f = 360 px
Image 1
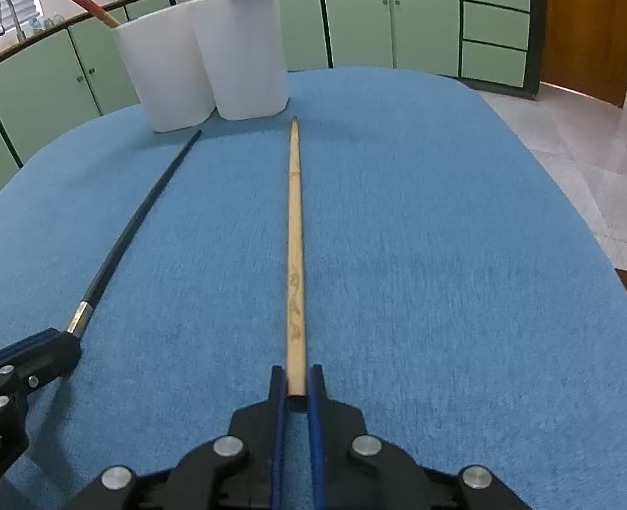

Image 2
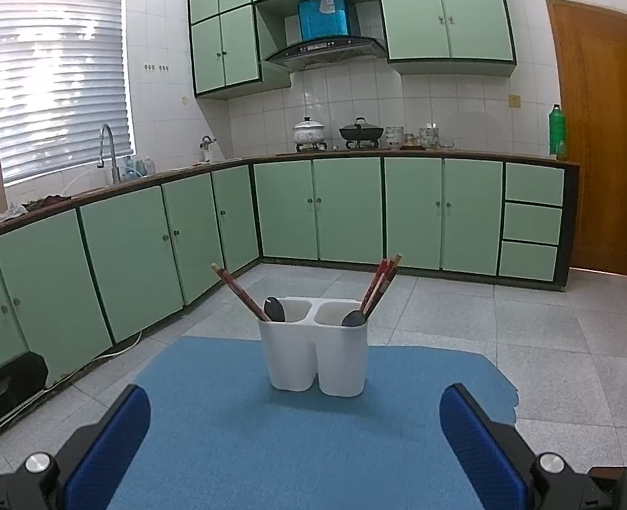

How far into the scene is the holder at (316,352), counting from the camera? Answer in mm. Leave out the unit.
478
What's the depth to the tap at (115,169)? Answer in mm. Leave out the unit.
1840
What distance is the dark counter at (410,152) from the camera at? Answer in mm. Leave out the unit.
1981
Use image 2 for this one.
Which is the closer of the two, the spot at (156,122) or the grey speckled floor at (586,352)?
grey speckled floor at (586,352)
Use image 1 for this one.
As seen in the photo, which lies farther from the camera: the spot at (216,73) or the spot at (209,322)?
spot at (216,73)
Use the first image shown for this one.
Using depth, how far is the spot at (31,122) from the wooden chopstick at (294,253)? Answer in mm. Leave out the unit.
1553
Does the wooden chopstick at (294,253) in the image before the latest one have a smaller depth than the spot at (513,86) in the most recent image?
yep
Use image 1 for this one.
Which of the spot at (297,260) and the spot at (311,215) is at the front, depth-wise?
spot at (297,260)
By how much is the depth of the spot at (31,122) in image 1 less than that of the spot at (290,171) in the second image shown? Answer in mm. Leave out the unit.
1281
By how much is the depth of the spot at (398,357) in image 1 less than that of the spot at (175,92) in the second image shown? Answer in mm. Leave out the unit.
2243
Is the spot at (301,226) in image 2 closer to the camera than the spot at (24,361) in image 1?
nope
